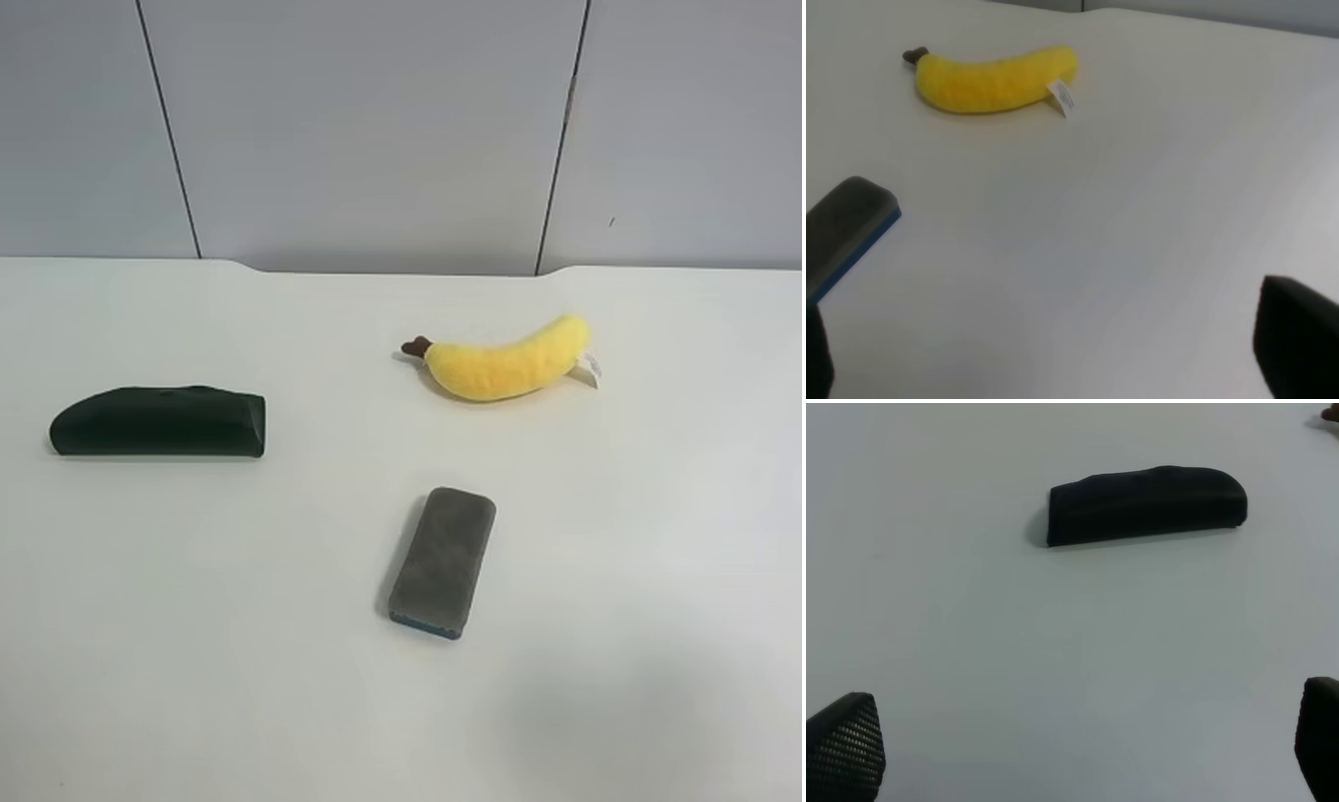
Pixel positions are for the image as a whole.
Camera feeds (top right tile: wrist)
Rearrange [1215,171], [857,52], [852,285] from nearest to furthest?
[852,285] → [1215,171] → [857,52]

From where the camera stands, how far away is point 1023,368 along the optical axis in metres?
0.356

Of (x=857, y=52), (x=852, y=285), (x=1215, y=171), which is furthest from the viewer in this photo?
(x=857, y=52)

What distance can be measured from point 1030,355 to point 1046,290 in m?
0.051

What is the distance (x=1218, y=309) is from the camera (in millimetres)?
381

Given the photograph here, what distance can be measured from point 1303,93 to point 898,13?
44.8 cm

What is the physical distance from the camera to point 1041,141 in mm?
478

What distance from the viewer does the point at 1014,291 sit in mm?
389

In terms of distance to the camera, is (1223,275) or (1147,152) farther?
(1147,152)

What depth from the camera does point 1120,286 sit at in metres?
0.392

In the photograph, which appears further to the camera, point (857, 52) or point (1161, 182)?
point (857, 52)

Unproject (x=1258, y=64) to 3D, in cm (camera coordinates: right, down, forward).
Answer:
(18.9, -15.3, 53.9)

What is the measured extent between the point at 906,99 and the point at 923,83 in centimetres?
3.7

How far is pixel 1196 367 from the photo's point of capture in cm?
35.6

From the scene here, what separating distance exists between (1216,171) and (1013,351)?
0.237m

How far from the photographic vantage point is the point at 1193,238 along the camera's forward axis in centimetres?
41.6

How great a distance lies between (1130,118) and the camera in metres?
0.495

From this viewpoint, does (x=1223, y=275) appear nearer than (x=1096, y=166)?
Yes

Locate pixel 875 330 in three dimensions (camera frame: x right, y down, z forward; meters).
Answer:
(-0.145, 0.087, 0.371)

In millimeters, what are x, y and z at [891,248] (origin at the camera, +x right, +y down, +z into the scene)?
(-149, 30, 411)

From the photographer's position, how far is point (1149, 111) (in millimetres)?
501

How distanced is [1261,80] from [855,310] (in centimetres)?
43.3

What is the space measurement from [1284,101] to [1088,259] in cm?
26.5
